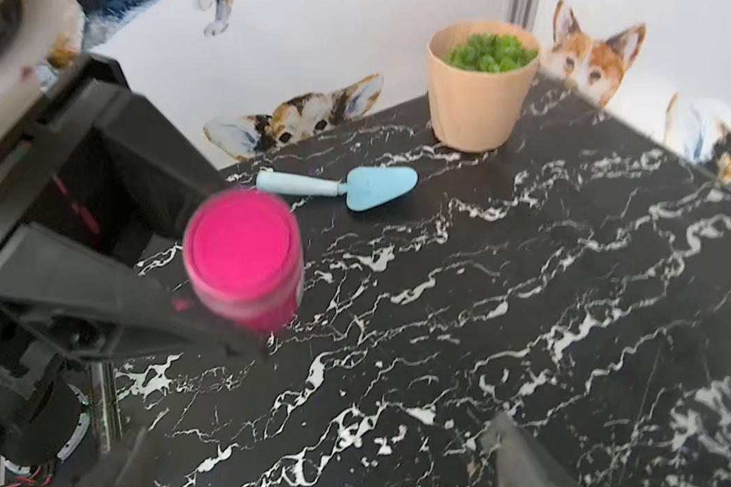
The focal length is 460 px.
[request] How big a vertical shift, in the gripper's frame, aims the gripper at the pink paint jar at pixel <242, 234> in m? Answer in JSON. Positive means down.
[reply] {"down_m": -0.023}
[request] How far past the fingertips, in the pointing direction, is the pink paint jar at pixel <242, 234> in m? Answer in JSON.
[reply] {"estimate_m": 0.041}
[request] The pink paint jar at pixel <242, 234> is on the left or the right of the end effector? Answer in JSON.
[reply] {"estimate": "left"}
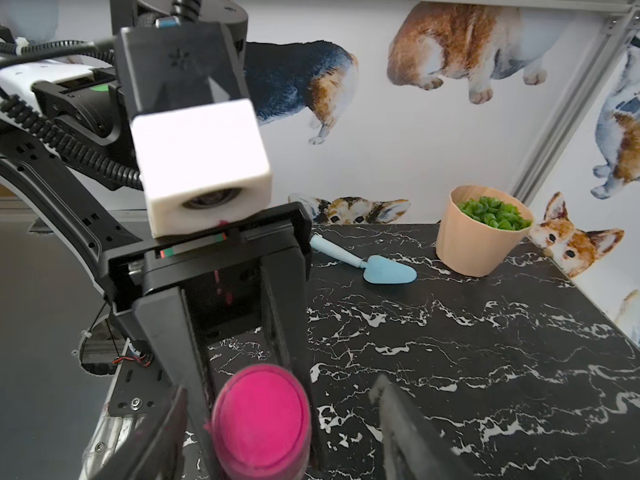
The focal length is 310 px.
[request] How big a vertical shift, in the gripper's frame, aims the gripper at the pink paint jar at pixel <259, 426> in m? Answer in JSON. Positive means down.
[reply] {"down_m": 0.004}
